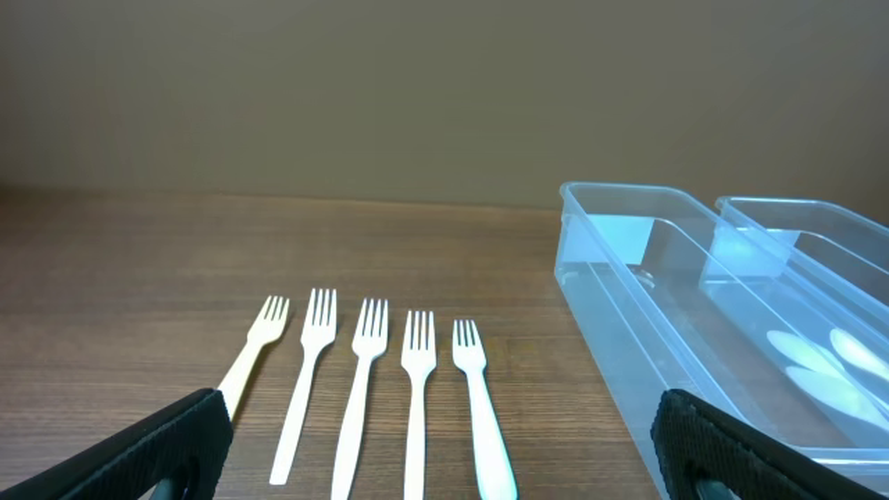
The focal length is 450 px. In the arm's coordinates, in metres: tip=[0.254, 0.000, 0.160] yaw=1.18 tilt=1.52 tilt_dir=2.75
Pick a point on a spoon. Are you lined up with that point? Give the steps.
Spoon: pixel (838, 395)
Where the gripper would land if lowered straight down: below the picture
Gap right in the picture ≈ 0.313 m
Gap up in the picture ≈ 0.180 m
Picture right, in the arm's axes = (cos(yaw), sin(yaw)) = (cos(1.18), sin(1.18)) = (0.381, 0.925)
Picture up, in the arm's axes = (-sin(yaw), cos(yaw)) = (-0.925, 0.381)
Move = gap right · picture right + gap up · picture up = 0.313 · (0.381, 0.925) + 0.180 · (-0.925, 0.381) = (-0.047, 0.358) m
Goal = tip + move = (0.254, 0.000) + (-0.047, 0.358) = (0.207, 0.358) m
Distance to move = √((-0.047)² + 0.358²) = 0.361 m
Lined up (within 0.02 m)? 0.361 ≥ 0.02, so no
